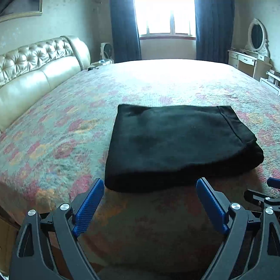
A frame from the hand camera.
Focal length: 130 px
Prompt: Distance of the pants located at <177, 144> relative to the bed located at <48, 150>?
Response: approx. 13.8 inches

Prompt: Tell me how far into the scene the spot at pixel <142, 33> sits, measured from the camera.
Response: approx. 90.8 inches

Prompt: delta depth the bed located at <48, 150> vs the spot at pixel <228, 150>?
Response: approx. 5.8 inches

Prompt: Based on this photo, what's the distance between the spot at pixel <158, 155> and the spot at pixel <142, 33>?
Response: approx. 128.4 inches

Prompt: What's the depth of the pants located at <177, 144> in this frame?
Response: approx. 8.1 inches

Prompt: What's the distance from my viewpoint to the spot at pixel <158, 155>?
Response: approx. 7.8 inches

Prompt: Can you measure the spot at pixel <194, 152> to the spot at pixel <159, 88>?
Response: approx. 18.0 inches

Prompt: Assess if the spot at pixel <75, 134> is at a larger distance from the camera than the spot at pixel <194, 152>. Write 1 for yes and 0 for no.
Response: 1

